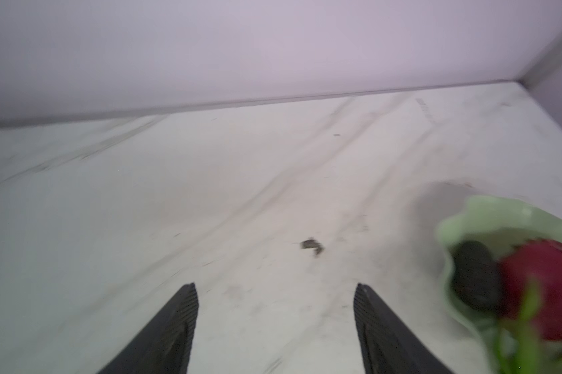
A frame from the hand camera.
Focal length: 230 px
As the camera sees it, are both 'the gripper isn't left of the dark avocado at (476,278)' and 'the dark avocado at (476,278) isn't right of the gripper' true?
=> no
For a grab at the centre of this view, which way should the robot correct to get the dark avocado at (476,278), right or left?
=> right
